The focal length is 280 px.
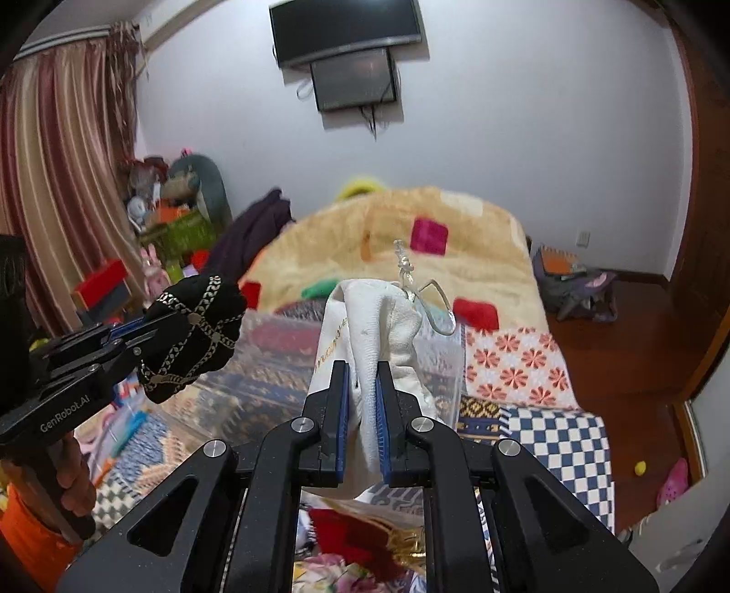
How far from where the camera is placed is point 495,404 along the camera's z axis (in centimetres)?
26.0

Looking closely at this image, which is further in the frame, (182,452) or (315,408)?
(182,452)

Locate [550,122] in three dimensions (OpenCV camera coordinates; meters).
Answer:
(0.957, -0.888, 0.925)

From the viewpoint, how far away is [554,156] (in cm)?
102.1

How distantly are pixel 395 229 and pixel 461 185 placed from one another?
0.885 metres

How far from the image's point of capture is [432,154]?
4.038ft

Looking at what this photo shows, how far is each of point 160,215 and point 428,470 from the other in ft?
5.718

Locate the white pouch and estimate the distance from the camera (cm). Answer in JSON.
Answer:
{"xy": [374, 329], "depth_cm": 11.8}

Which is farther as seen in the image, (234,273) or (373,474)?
(234,273)

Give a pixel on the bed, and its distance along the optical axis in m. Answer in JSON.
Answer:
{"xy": [539, 365], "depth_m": 0.345}

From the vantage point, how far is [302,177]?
146.9 cm

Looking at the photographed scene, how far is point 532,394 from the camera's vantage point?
1.012ft

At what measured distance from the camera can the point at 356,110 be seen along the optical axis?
1178 mm

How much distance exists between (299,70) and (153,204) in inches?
47.10

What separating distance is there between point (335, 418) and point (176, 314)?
0.121m

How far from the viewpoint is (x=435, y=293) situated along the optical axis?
0.525 metres

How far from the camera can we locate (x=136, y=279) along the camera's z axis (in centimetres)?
142.3

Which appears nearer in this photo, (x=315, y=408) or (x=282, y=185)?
(x=315, y=408)

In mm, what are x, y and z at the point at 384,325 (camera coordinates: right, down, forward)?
(13, 10, 126)
